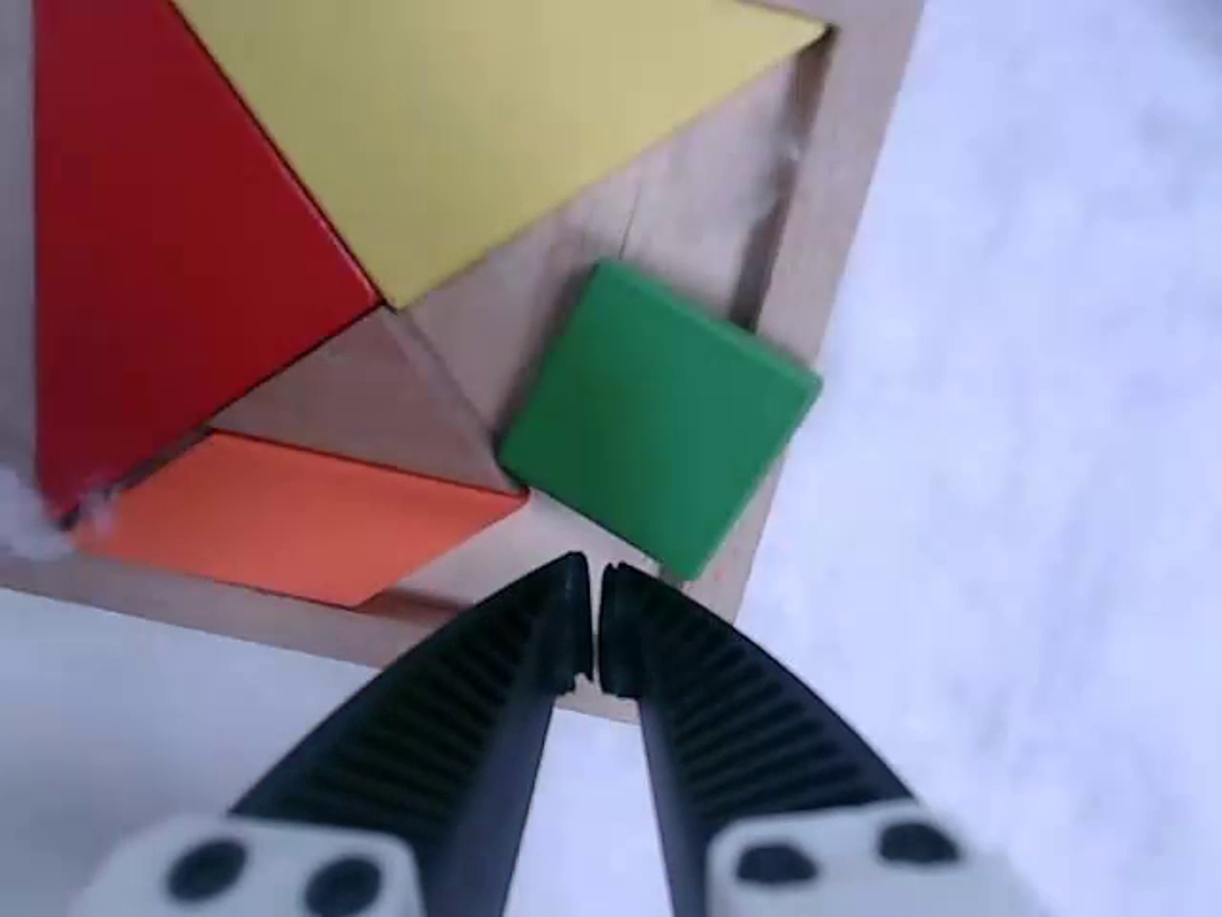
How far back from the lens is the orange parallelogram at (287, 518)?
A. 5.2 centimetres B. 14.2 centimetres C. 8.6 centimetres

B

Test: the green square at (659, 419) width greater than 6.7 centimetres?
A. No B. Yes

A

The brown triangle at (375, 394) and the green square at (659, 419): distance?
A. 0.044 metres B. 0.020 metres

A

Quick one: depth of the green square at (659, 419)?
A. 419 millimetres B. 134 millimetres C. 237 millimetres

B

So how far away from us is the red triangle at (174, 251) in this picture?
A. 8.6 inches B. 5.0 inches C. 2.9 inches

B

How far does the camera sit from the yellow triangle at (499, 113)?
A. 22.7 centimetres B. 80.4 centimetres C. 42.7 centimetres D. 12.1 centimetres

D

